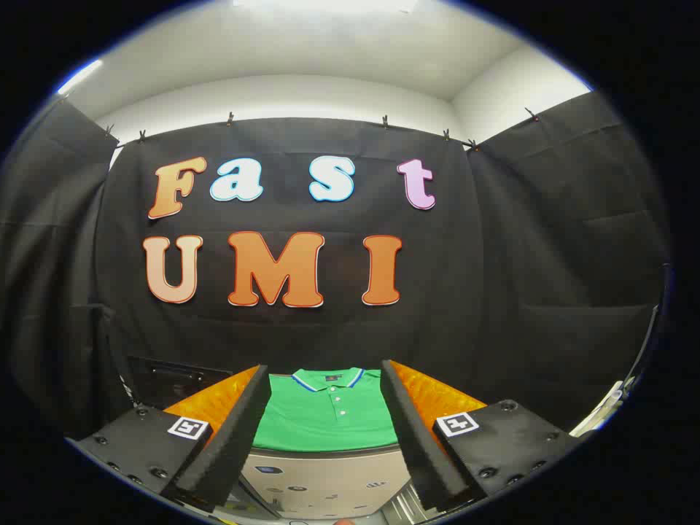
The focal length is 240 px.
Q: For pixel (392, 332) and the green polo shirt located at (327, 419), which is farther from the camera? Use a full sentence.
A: Of pixel (392, 332) and the green polo shirt located at (327, 419), the one with the larger depth is pixel (392, 332).
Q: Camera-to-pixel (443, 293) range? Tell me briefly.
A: The camera is separated from pixel (443, 293) by 105.4 centimeters.
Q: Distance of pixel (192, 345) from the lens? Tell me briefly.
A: In camera coordinates, pixel (192, 345) has a depth of 77.7 centimeters.
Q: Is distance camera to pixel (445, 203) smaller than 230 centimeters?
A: Yes
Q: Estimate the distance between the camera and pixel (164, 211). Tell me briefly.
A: The camera depth at pixel (164, 211) is 77.5 centimeters.
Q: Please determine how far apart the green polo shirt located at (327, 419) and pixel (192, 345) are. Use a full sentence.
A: The distance separating the green polo shirt located at (327, 419) and pixel (192, 345) is roughly 76.8 centimeters.
